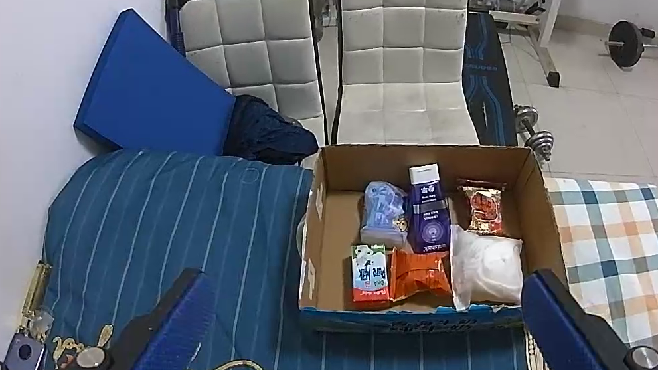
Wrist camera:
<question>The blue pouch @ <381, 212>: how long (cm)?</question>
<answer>Roughly 10.1 cm.</answer>
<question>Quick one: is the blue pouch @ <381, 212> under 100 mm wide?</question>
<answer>Yes.</answer>
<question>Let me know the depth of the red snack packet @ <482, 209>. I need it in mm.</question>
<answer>Roughly 616 mm.</answer>
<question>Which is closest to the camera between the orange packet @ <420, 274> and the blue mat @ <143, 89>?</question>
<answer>The orange packet.</answer>
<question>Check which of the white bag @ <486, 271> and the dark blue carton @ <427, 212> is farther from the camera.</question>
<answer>The dark blue carton.</answer>
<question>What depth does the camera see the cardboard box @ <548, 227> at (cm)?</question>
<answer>Roughly 53.3 cm.</answer>
